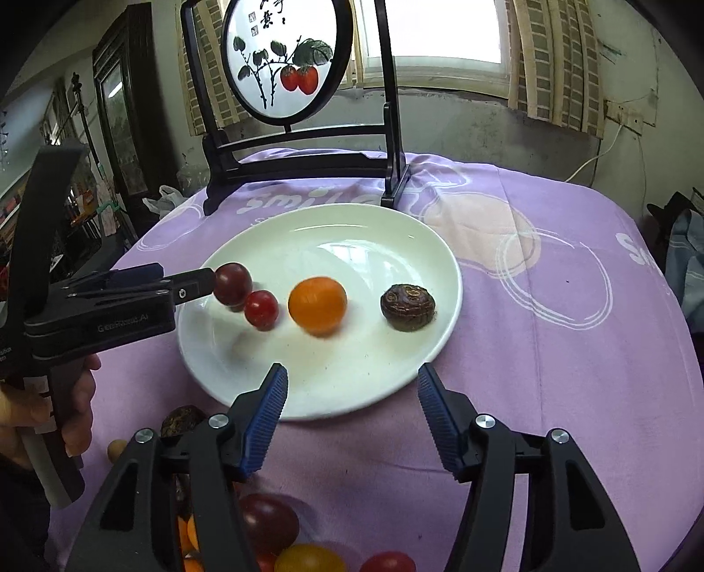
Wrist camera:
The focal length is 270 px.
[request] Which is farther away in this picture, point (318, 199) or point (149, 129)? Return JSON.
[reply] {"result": "point (149, 129)"}
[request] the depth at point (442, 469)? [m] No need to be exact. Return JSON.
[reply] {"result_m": 0.14}
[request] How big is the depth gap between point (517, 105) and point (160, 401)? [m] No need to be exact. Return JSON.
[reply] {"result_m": 0.35}
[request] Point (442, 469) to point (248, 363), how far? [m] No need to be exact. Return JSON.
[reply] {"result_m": 0.16}
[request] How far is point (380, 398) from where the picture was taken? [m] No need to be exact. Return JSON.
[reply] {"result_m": 0.15}
